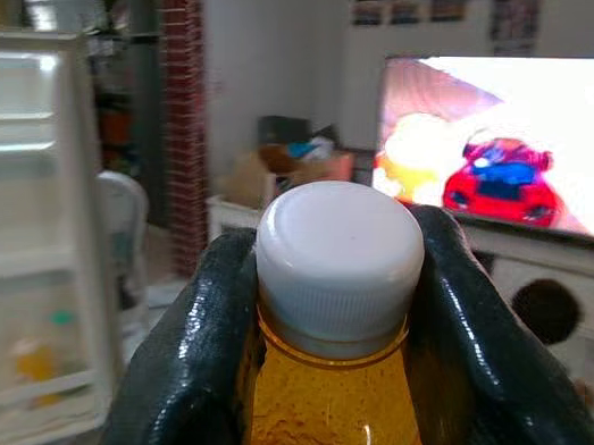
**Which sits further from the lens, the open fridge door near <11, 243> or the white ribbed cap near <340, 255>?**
open fridge door

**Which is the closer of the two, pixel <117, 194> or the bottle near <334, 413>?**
bottle near <334, 413>

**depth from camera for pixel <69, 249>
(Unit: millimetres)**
797

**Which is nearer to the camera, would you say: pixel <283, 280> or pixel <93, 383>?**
pixel <283, 280>

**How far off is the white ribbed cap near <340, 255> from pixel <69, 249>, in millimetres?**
831

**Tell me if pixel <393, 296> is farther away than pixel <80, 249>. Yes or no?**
no

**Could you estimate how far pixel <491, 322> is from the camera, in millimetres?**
62

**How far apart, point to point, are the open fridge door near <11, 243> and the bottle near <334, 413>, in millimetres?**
860

